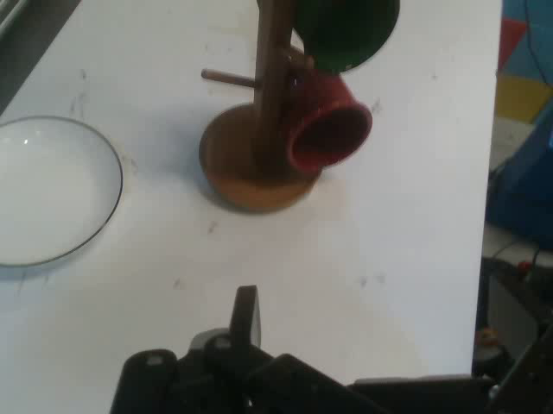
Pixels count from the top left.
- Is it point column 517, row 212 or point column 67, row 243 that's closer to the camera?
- Point column 67, row 243.
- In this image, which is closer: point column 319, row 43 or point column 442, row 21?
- Point column 319, row 43.
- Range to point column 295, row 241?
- About 23.4in.
